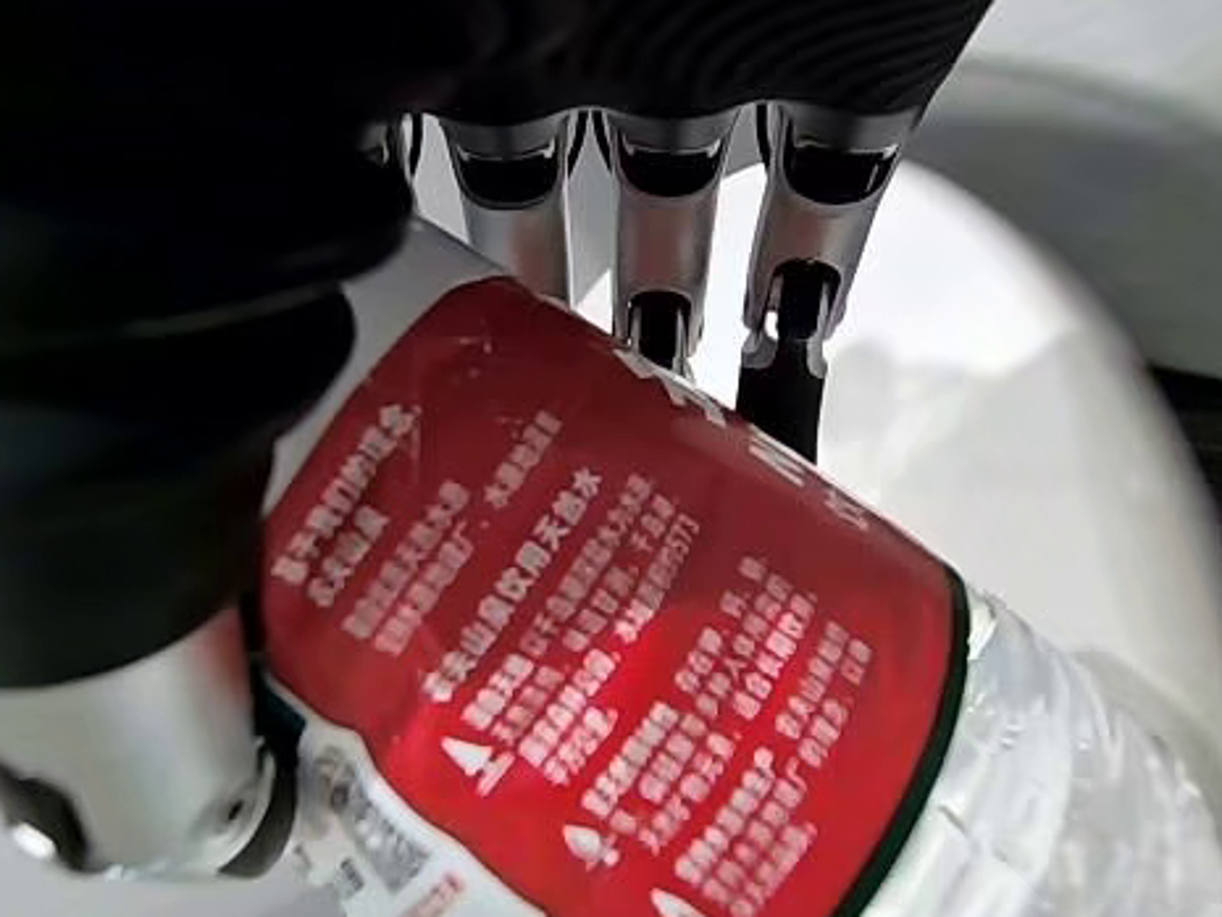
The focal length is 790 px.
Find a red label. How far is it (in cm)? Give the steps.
Location: (618, 645)
Opposite edges: (289, 486), (860, 867)
Span in pixels = √((860 - 289)² + (867 - 486)²) = 686 px
True span ≈ 6.3 cm
Distance from the camera = focal length × true span / span in pixels = 790 × 6.3 / 686 = 7.3 cm
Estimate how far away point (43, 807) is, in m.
0.07
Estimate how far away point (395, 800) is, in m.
0.07
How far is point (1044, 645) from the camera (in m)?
0.09
